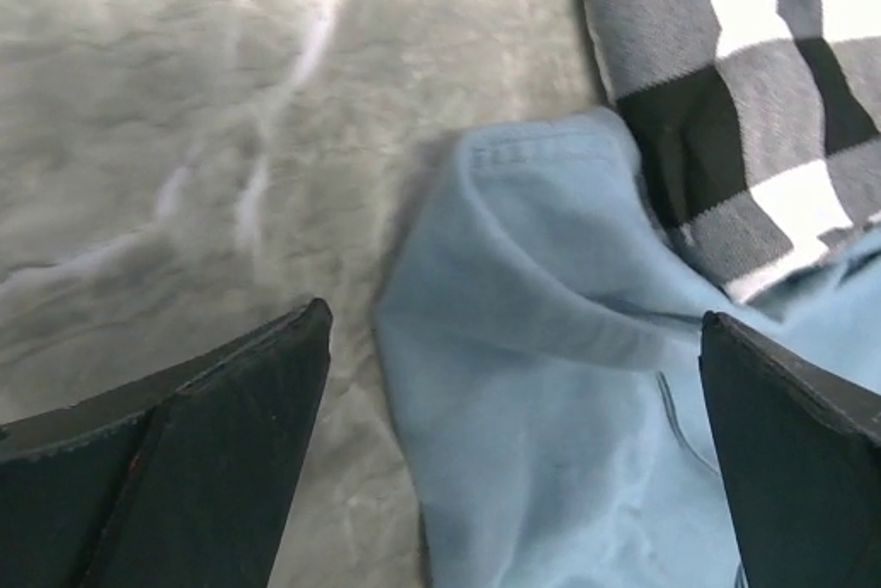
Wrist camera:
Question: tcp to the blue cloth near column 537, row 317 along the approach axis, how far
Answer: 0.011 m

